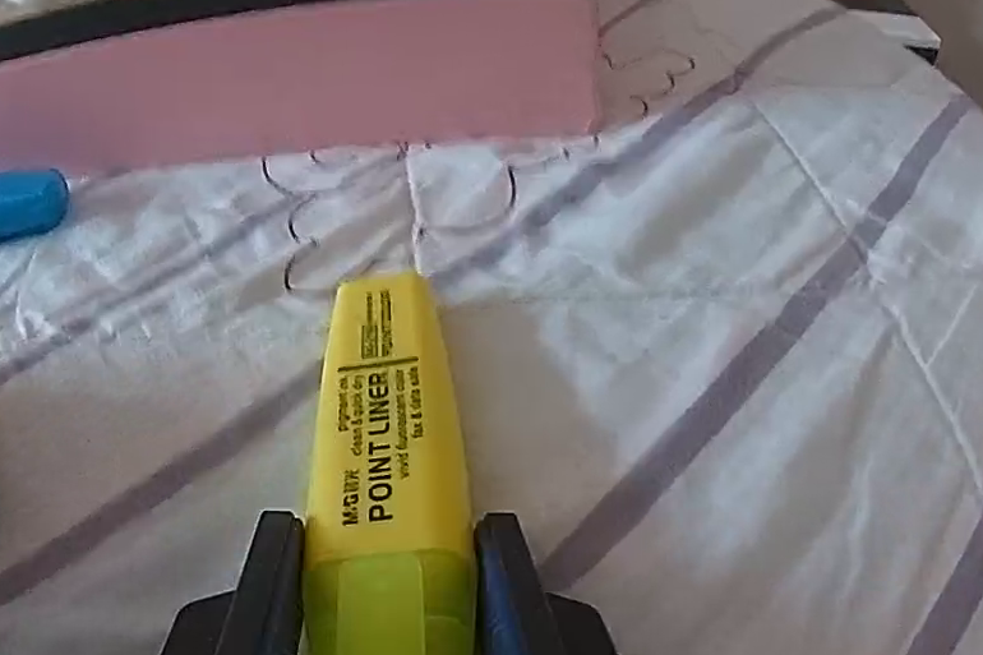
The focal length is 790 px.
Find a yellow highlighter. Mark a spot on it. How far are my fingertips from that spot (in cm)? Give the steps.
Where the fingertips would meet: at (387, 559), depth ≈ 12.9 cm
Yellow highlighter: at (386, 513), depth ≈ 11.2 cm
Ahead = object depth - fingertip depth = 11.2 - 12.9 = -1.7 cm
Right of the fingertips ≈ 0.0 cm
Down from the fingertips ≈ -1.2 cm
Straight-line distance = √(ahead² + right² + down²) = √((-1.7)² + 0.0² + (-1.2)²) = 2.1 cm
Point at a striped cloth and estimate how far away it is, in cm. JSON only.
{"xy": [804, 392], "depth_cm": 13.8}
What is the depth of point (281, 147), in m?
0.232
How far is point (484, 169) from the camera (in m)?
0.208
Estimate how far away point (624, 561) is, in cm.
12.1
